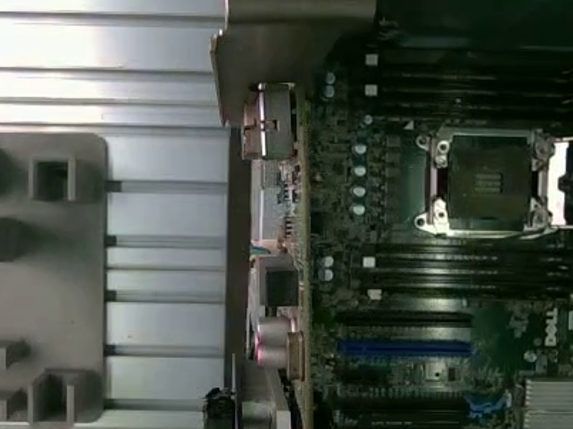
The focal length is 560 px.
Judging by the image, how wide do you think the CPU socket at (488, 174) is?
around 82 mm

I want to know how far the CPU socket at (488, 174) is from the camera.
around 387 mm

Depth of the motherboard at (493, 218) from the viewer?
around 388 mm

